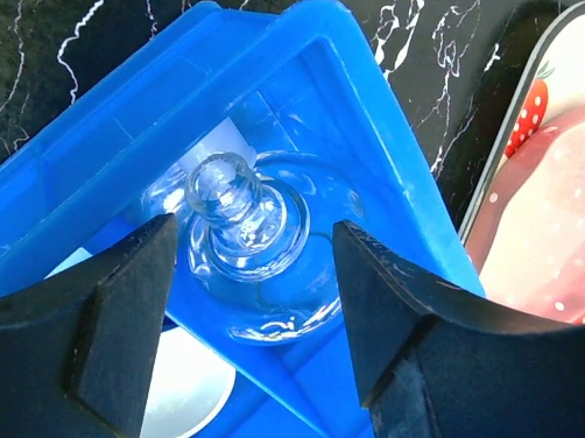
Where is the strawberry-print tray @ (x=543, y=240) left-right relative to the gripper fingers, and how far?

Right: 21.1 cm

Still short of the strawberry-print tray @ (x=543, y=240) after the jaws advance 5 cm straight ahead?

Yep

